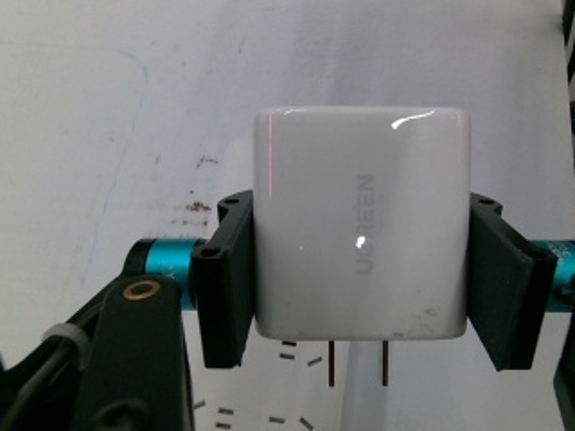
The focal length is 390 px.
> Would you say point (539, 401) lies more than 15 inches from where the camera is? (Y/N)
N.
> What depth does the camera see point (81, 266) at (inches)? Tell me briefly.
Depth: 10.1 inches.
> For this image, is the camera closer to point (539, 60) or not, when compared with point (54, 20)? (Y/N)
Y.
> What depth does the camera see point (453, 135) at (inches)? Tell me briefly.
2.8 inches, roughly.
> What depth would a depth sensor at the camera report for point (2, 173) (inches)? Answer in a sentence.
I'd estimate 11.2 inches.
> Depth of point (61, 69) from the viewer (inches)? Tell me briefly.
Looks like 12.1 inches.
